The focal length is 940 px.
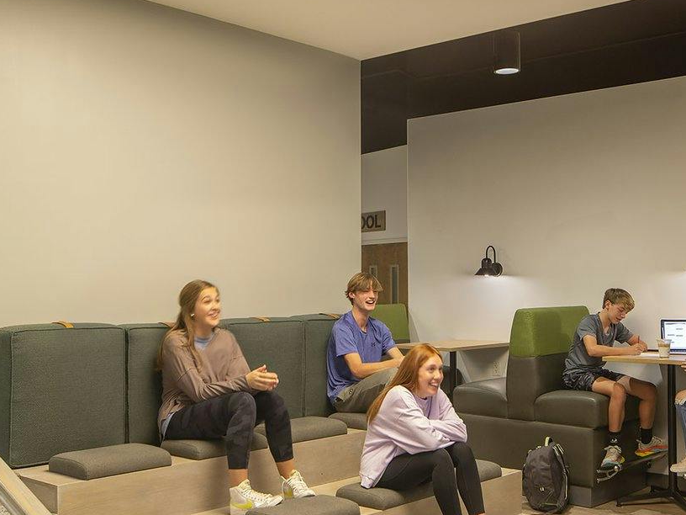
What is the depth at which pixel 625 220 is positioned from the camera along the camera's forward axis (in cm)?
744

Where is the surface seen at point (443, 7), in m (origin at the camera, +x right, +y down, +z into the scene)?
(0.53, -1.32, 5.12)

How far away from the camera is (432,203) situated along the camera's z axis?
8.76 meters

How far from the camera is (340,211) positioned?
6239 millimetres

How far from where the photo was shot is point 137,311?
16.3ft

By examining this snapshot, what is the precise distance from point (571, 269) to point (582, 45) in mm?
1908

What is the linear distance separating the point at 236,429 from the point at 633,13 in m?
3.80

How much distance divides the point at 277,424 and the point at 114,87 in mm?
1950

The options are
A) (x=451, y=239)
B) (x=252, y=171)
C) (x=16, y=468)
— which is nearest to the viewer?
(x=16, y=468)

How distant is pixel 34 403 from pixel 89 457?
1.29ft

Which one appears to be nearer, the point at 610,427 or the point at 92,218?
the point at 92,218

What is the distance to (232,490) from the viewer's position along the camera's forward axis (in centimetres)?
414

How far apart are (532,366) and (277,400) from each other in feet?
9.17

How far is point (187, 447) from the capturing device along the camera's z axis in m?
4.40

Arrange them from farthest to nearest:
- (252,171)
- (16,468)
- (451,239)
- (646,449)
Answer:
(451,239)
(646,449)
(252,171)
(16,468)

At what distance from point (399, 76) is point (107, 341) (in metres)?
4.13

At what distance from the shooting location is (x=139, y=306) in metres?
4.99

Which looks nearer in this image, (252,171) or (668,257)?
(252,171)

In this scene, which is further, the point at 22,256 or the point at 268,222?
the point at 268,222

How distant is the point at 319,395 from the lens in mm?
5613

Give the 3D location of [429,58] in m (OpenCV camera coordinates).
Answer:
(0.65, -1.49, 7.21)

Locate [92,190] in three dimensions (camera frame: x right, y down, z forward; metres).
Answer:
(-1.28, -0.33, 4.79)

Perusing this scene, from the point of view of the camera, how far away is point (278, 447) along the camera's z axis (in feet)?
14.6
